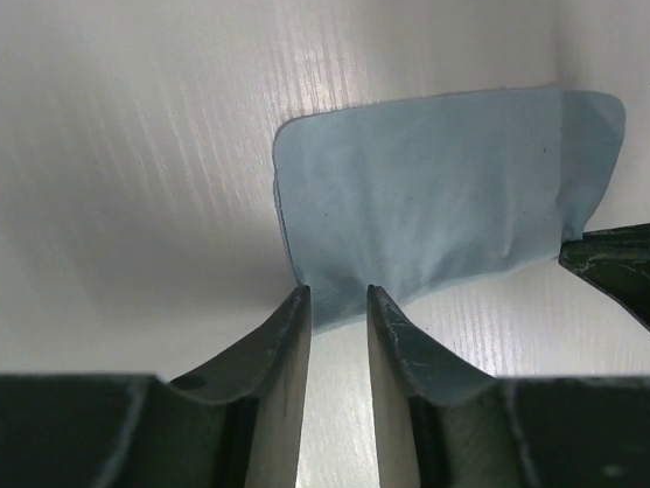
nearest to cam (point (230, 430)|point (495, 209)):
Point (230, 430)
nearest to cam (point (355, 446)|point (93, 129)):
Point (93, 129)
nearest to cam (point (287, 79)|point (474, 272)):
Point (287, 79)
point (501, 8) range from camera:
15 cm
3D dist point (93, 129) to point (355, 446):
15 cm
